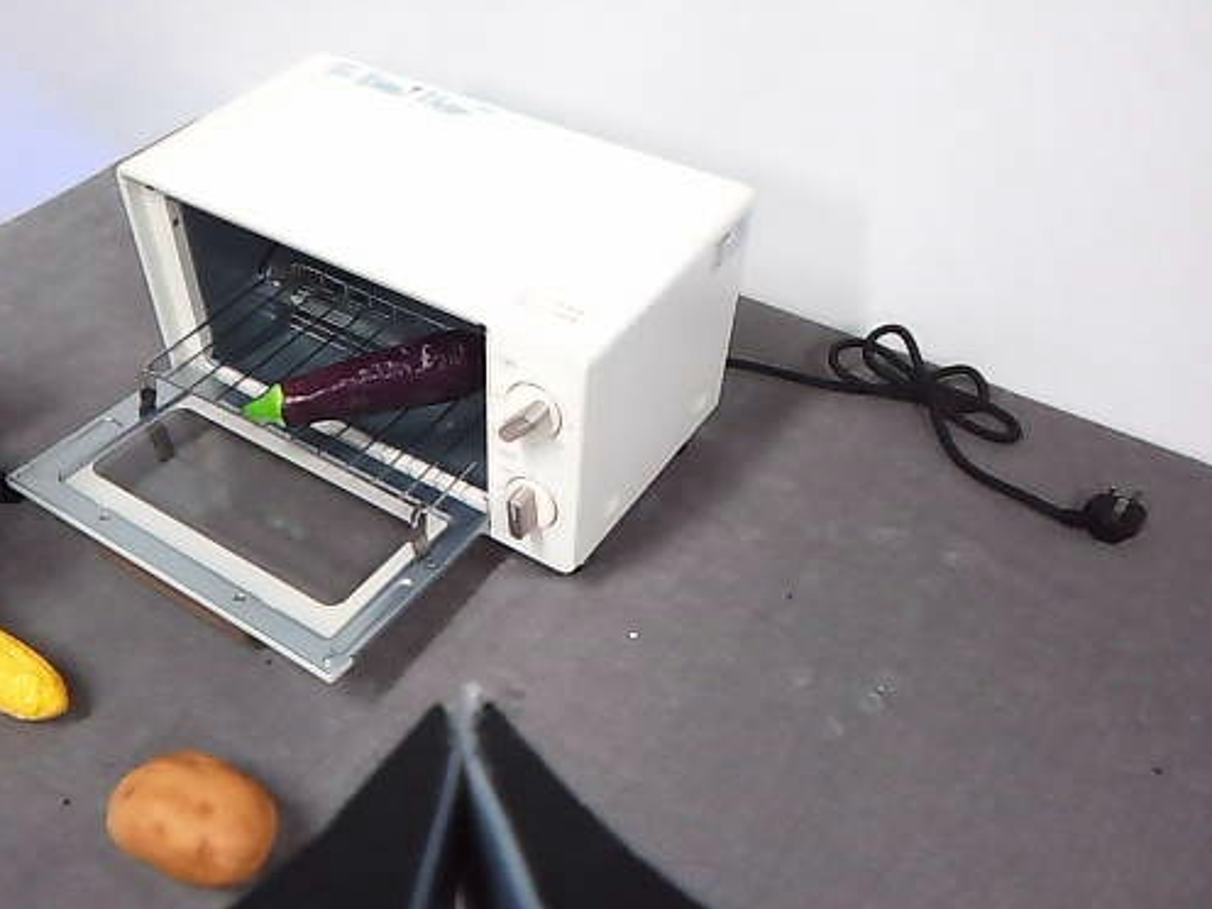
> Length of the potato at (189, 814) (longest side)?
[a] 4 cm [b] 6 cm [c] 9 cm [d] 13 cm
[c]
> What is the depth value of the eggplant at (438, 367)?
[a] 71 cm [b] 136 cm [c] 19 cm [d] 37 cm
[a]
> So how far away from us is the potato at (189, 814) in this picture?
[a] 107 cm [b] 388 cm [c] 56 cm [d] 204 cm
[c]
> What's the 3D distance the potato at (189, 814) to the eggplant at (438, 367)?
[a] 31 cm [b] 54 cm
[a]
